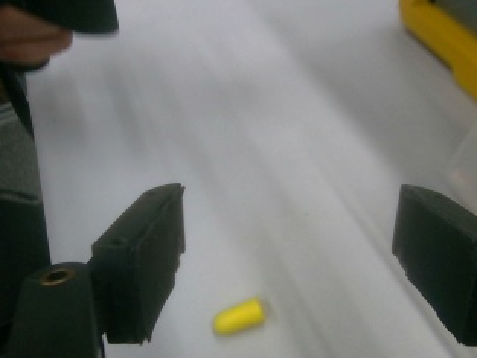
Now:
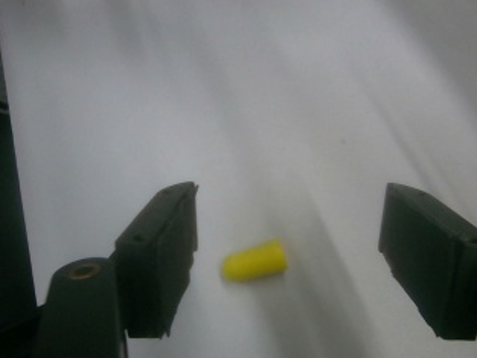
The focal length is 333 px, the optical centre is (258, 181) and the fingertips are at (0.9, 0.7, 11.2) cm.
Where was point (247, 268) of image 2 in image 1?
[233, 323]
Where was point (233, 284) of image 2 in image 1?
[223, 337]
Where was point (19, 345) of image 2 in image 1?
out of view
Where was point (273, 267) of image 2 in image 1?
[254, 320]
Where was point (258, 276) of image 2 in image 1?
[242, 328]
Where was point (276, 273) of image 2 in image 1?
[257, 325]
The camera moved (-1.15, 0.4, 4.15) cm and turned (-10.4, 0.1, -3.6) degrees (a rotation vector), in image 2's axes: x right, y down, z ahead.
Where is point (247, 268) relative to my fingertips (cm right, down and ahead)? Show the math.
Same point in image 1: (233, 323)
Lens distortion: small
Corrected for the turn = (233, 323) rotated by (10.4, -0.1, 3.6) degrees = (227, 254)
Shift in x = 227 - 247 = -20 px
Pixels from centre = 227 - 258 = -31 px
Depth = (focal length * move right - pixels from centre * move ahead) / shift = (333 * (-1.15) - (-31) * 4.15) / (-20) = (-382.95 - (-128.65)) / (-20) = -254.3 / (-20) = 12.7 cm
Right of the camera = (x - centre x) * depth / focal length = (247 - 258) * 12.7 / 333 = -0.4 cm
Down from the camera = (y - centre y) * depth / focal length = (268 - 181) * 12.7 / 333 = 3.3 cm
From the fingertips = (right, down, depth) - fingertips = (-0.4, 3.3, 12.7) - (0.9, 0.7, 11.2) = (-1.3, 2.6, 1.5) cm
If I closed now, would that point be between the fingertips? no
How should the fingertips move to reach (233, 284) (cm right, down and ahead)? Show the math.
Same point in image 1: (223, 337)
Lens distortion: small
Corrected for the turn = (223, 337) rotated by (10.4, -0.1, 3.6) degrees = (217, 266)
Shift in y = 266 - 284 = -18 px
Pixels from centre = 266 - 181 = 85 px
Depth = (focal length * move down - pixels from centre * move ahead) / shift = (333 * 0.4 - 85 * 4.15) / (-18) = (133.2 - 352.75) / (-18) = -219.55 / (-18) = 12.2 cm
Right of the camera = (x - centre x) * depth / focal length = (233 - 258) * 12.2 / 333 = -0.9 cm
Down from the camera = (y - centre y) * depth / focal length = (284 - 181) * 12.2 / 333 = 3.8 cm
From the fingertips = (right, down, depth) - fingertips = (-0.9, 3.8, 12.2) - (0.9, 0.7, 11.2) = (-1.8, 3.1, 1.0) cm
If I closed now, would that point be between the fingertips? no
